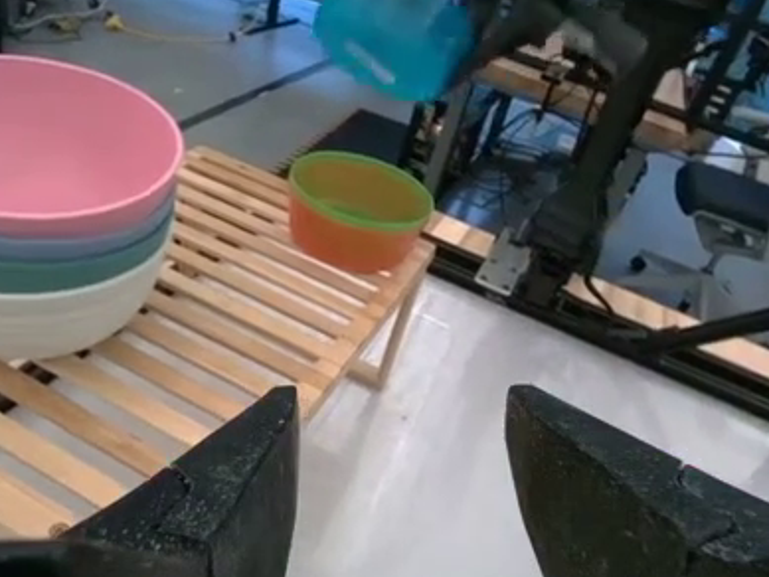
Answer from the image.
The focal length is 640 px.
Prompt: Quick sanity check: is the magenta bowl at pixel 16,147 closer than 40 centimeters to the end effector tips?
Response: Yep

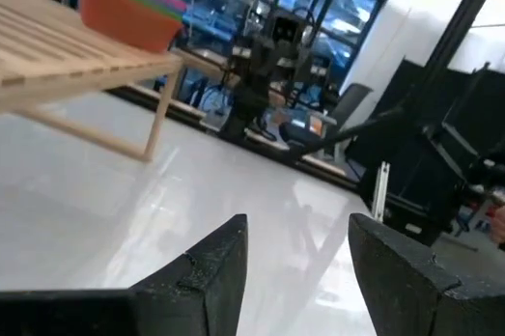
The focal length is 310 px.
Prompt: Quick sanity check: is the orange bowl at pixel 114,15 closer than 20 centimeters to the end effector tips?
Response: Nope

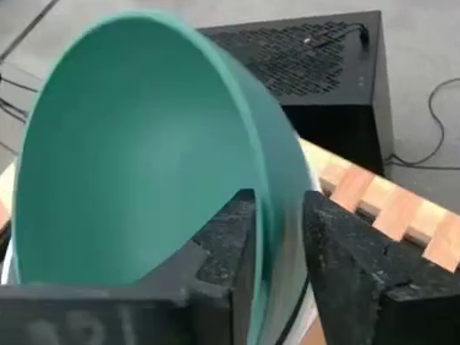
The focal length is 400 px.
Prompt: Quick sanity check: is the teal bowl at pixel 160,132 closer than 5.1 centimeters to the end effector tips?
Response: Nope

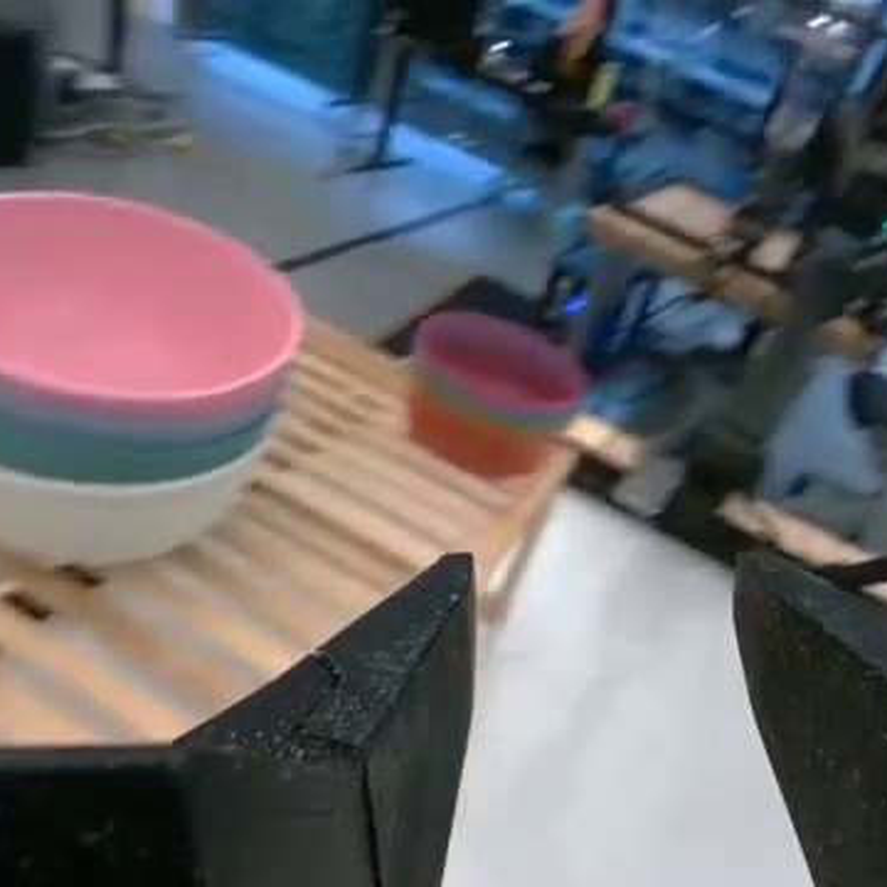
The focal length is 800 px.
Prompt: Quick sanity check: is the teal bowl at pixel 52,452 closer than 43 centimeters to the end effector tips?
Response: Yep

